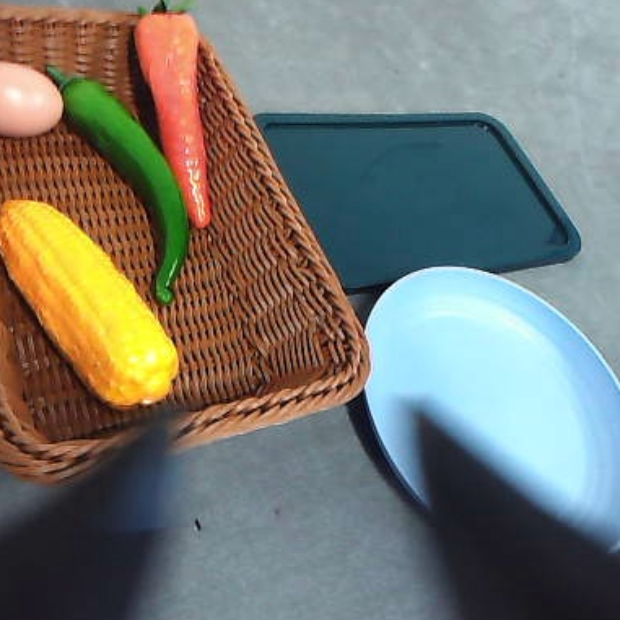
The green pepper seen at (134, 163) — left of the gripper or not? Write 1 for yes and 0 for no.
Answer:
1
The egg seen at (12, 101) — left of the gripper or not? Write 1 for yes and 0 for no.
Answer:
1
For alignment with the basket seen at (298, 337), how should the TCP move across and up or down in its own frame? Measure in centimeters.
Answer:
0.2 cm to the right, then 12.6 cm down
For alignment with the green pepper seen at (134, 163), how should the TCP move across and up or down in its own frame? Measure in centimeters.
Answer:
9.9 cm to the left, then 4.2 cm down
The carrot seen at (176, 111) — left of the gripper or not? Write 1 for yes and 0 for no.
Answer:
1
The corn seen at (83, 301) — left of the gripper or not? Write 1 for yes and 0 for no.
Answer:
1
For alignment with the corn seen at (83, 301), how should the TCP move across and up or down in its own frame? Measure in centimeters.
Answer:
10.2 cm to the left, then 8.1 cm down
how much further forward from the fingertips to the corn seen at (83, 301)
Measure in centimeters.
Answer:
approximately 21.8 cm
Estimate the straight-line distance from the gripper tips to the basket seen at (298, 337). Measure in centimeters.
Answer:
approximately 29.5 cm
